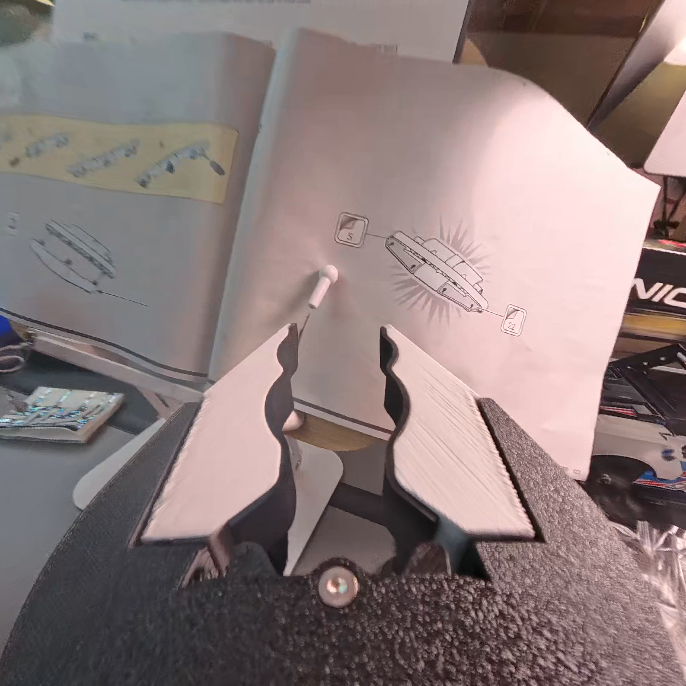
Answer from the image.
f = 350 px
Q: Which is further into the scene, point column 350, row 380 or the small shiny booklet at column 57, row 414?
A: the small shiny booklet at column 57, row 414
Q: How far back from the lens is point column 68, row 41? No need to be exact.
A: 10 in
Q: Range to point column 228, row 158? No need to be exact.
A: 8 in
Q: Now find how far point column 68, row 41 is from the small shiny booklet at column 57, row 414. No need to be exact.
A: 14 in
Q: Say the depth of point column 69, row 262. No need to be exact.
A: 10 in
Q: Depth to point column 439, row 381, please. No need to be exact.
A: 4 in
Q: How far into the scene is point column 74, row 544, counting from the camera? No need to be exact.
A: 2 in
